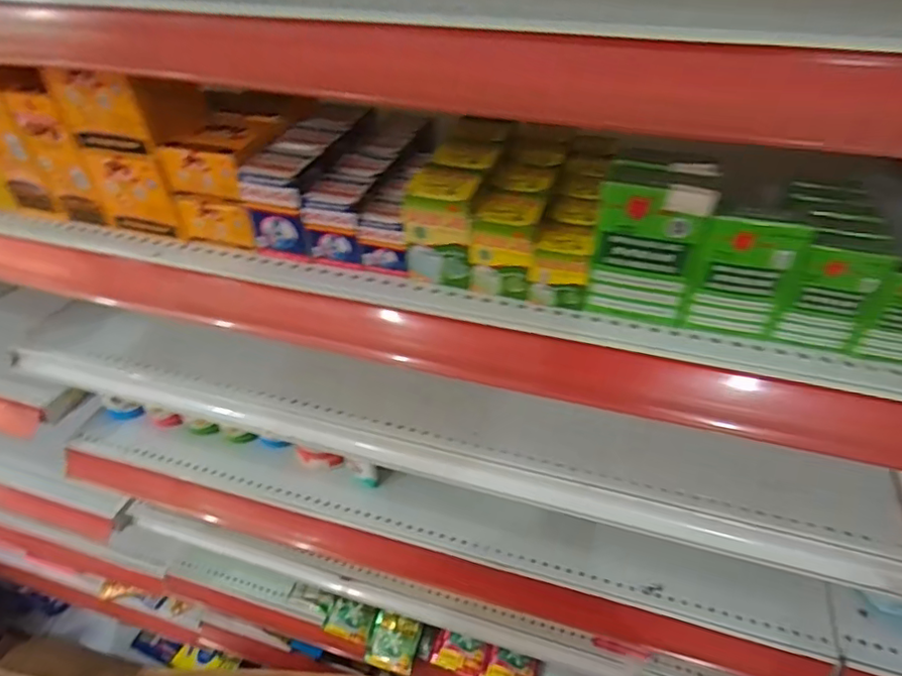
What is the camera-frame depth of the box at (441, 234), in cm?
40.4
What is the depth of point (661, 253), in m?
0.35
